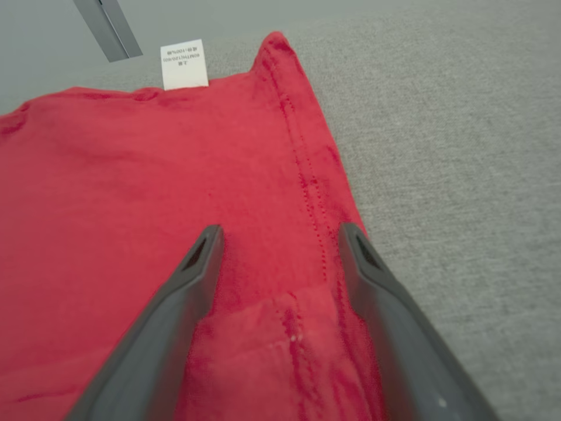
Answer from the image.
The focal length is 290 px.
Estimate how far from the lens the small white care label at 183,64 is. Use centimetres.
roughly 17.3 centimetres
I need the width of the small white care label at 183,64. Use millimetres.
roughly 26 millimetres
